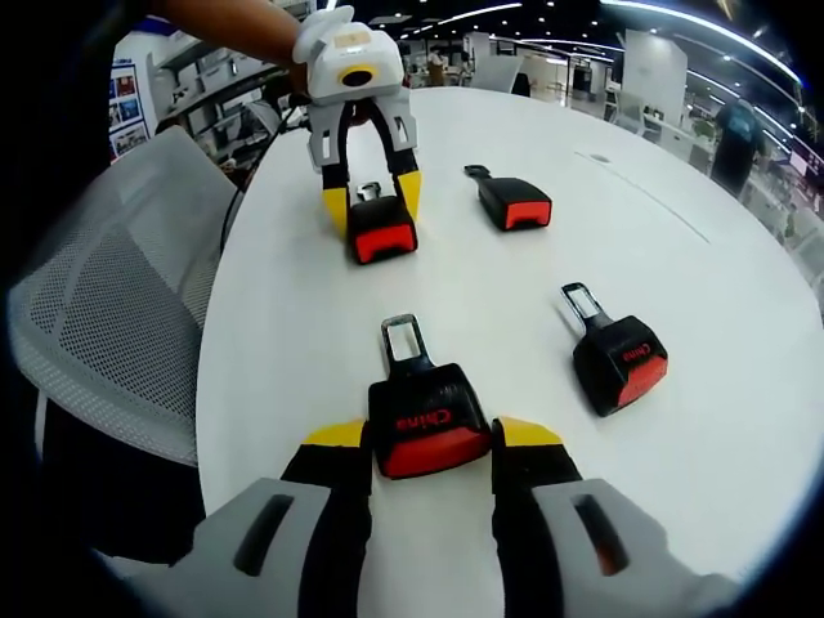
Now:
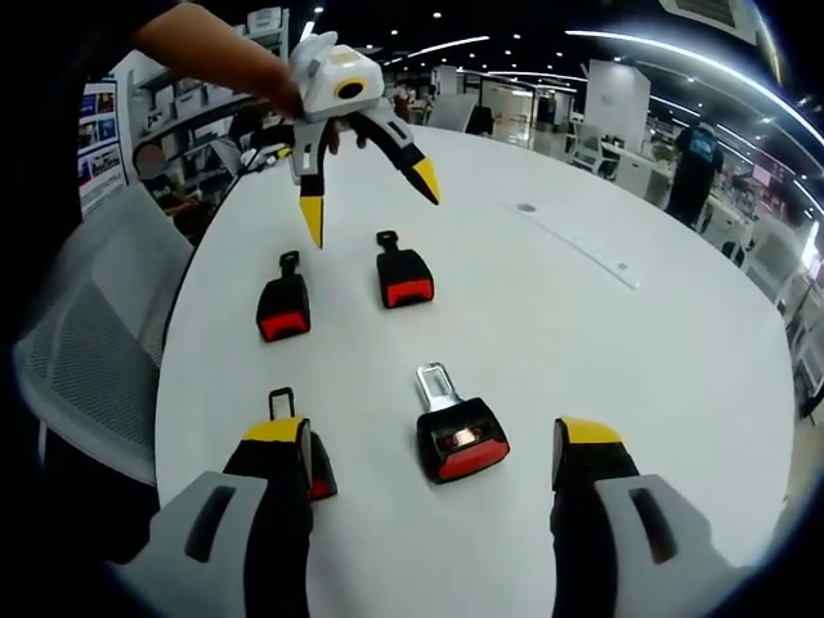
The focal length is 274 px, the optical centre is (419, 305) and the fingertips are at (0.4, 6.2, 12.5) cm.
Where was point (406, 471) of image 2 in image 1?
[566, 402]
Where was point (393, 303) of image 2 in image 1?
[510, 225]
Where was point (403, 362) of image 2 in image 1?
[536, 283]
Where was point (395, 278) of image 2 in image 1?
[512, 199]
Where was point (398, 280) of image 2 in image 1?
[516, 200]
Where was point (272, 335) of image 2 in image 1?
[368, 256]
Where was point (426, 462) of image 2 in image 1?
[588, 392]
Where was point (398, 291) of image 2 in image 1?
[517, 212]
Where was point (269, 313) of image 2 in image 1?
[369, 227]
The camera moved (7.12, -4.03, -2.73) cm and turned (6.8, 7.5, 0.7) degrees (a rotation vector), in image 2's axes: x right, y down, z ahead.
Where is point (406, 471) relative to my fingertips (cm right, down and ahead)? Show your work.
Match in image 1: (566, 402)
Lens distortion: too large to triangulate
Estimated depth ≈ 15.3 cm
Right of the camera ≈ -0.9 cm
Down from the camera ≈ 10.7 cm
From the fingertips = (right, down, depth) − fingertips = (-0.9, 10.7, 15.3) − (0.4, 6.2, 12.5) = (-1.3, 4.5, 2.8) cm
Would the fingertips close on that exact spot? no
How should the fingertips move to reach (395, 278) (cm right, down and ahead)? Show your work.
Match in image 1: (512, 199)
Lens distortion: too large to triangulate
Estimated depth ≈ 25.4 cm
Right of the camera = (x − centre x) × depth / focal length = (395 − 419) × 25.4 / 274 = -2.2 cm
Down from the camera = (y − centre y) × depth / focal length = (278 − 305) × 25.4 / 274 = -2.5 cm
From the fingertips = (right, down, depth) − fingertips = (-2.2, -2.5, 25.4) − (0.4, 6.2, 12.5) = (-2.6, -8.7, 12.9) cm
Would the fingertips close on that exact spot? no
